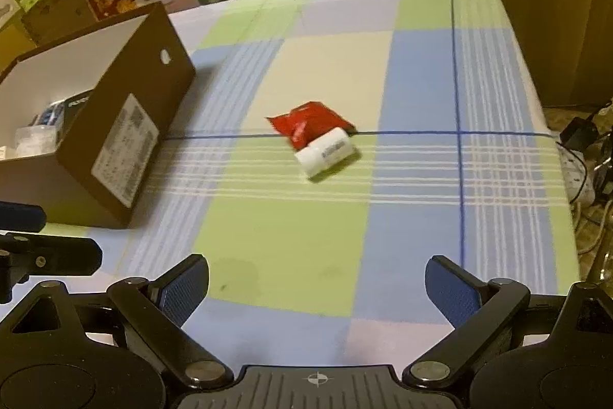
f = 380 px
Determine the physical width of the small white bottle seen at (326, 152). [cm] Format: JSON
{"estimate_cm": 2.9}
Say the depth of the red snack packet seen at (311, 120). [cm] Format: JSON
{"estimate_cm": 34.5}
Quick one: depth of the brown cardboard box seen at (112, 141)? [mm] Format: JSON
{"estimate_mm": 333}
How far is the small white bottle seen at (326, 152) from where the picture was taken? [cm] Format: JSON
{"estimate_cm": 32.7}
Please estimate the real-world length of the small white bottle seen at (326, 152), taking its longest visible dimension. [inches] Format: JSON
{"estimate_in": 1.9}
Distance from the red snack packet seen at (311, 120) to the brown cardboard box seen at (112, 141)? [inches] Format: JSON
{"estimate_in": 7.6}
